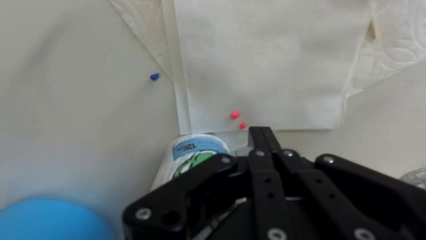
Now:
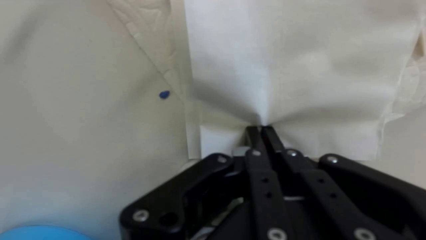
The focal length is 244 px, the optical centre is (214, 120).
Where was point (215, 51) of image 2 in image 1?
[200, 37]
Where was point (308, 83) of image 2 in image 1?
[280, 64]
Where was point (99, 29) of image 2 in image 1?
[97, 19]
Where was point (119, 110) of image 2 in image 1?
[117, 92]
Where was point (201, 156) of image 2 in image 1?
[192, 132]
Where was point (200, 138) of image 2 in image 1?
[190, 115]
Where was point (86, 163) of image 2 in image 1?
[87, 141]
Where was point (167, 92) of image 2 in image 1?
[158, 74]
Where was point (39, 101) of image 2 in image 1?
[43, 85]
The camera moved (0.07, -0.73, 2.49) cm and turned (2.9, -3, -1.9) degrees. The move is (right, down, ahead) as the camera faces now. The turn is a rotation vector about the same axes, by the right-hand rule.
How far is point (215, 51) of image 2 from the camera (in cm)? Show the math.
Match in image 1: (200, 37)
Lens distortion: small
Corrected for the turn = (200, 37) rotated by (-2.9, 3, 1.9) degrees = (215, 50)
Disparity in y = 50 − 51 = -1 px, too small to triangulate
Depth by eye ≈ 14.2 cm
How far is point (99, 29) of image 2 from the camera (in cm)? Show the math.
Match in image 1: (97, 19)
Lens distortion: small
Corrected for the turn = (97, 19) rotated by (-2.9, 3, 1.9) degrees = (117, 32)
Disparity in x = 117 − 99 = 18 px
Pixels from centre = 117 − 214 = -97 px
Depth = (focal length × move right − pixels from centre × move ahead) ÷ disparity = (244 × 0.07 − (-97) × 2.49) ÷ 18 = (17.08 − (-241.53)) ÷ 18 = 258.61 ÷ 18 = 14.4 cm
